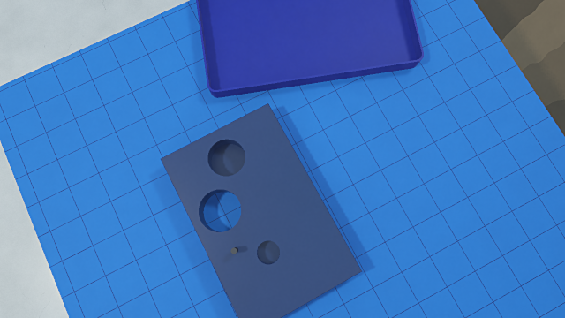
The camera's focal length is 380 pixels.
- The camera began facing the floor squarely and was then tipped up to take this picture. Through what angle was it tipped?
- Around 11°
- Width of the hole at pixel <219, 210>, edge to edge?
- Around 3.3 centimeters
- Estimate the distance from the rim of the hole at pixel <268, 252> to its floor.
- Around 0.9 centimeters
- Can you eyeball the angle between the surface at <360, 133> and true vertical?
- Around 90°
